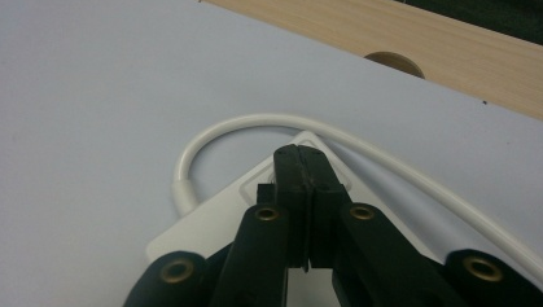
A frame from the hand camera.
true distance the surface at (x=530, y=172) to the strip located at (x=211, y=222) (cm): 16
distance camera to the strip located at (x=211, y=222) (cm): 11
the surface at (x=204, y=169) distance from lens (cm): 14
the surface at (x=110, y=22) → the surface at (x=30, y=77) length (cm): 6
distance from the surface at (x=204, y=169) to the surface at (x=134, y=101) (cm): 6
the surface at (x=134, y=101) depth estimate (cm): 17
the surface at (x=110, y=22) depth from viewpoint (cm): 20
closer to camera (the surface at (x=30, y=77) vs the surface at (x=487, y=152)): surface at (x=487, y=152)
